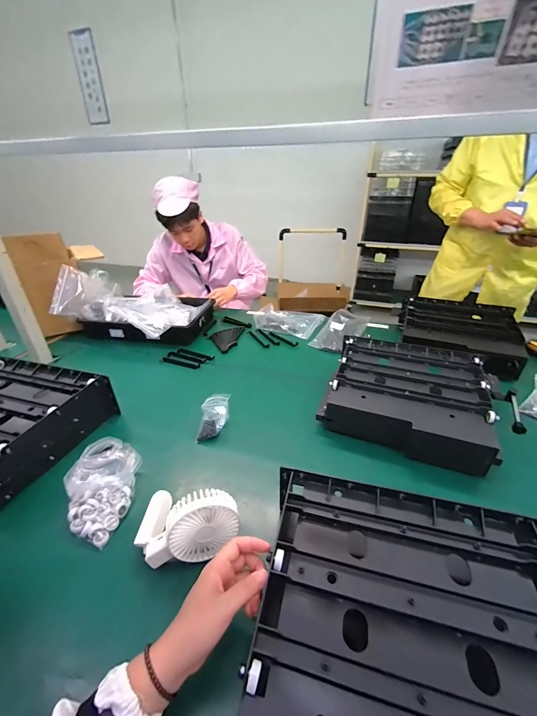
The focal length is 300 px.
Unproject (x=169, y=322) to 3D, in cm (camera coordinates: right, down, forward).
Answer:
(-34.7, -12.3, 106.4)

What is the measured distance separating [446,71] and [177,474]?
742mm

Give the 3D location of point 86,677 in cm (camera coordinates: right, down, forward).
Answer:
(-21.3, 37.4, 35.6)

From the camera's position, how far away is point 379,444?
2.240 ft

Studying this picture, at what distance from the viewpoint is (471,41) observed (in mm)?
341

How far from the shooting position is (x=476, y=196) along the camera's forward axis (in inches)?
48.89

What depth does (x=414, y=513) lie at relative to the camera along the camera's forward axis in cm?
42.3

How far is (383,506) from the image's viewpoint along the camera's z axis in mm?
435

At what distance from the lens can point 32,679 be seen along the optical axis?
0.353 m

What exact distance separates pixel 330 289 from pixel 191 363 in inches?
84.29

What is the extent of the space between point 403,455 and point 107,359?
0.968 meters

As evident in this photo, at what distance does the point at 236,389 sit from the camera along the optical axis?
2.966 ft

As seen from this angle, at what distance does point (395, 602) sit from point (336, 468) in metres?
0.273

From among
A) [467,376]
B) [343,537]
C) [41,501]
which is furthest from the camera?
[467,376]

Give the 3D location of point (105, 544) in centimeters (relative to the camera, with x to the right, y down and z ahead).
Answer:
(-26.1, 29.9, 48.6)

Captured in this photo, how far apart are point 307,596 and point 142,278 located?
165.6cm

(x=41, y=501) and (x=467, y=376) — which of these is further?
(x=467, y=376)

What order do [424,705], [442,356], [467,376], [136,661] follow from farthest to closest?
1. [442,356]
2. [467,376]
3. [136,661]
4. [424,705]

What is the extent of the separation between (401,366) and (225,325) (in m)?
0.775

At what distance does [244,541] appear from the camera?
0.382 meters

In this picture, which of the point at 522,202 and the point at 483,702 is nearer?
the point at 483,702

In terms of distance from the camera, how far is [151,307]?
3.888 ft

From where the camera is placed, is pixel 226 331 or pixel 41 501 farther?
pixel 226 331
